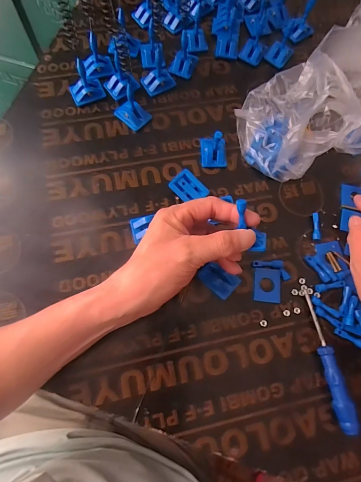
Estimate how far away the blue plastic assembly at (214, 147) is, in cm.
39.8
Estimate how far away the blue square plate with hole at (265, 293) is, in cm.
36.7
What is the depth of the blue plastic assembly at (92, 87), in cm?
40.8
